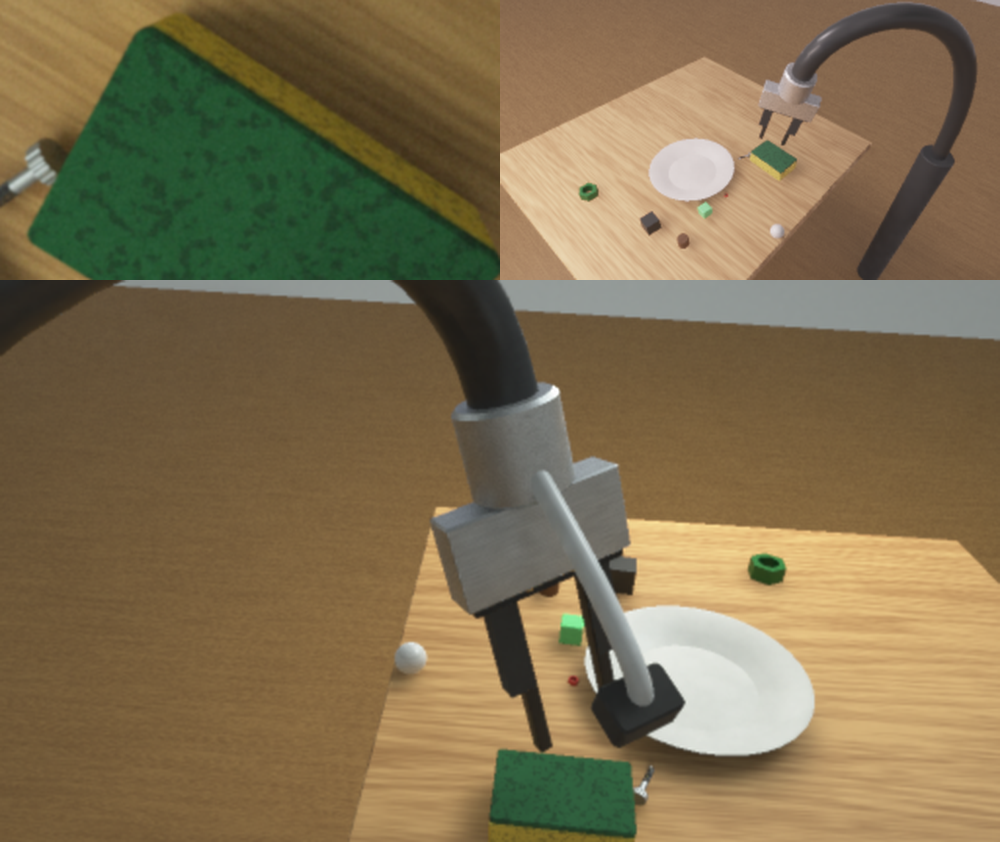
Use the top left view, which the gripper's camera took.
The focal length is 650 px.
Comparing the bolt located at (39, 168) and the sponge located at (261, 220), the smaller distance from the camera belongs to the sponge.
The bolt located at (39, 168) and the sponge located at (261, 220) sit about 7.3cm from each other.
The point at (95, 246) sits 17.2cm from the camera.
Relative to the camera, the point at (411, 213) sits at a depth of 15.8cm.
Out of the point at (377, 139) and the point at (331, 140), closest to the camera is the point at (331, 140).
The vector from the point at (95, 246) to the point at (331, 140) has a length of 6.9cm.
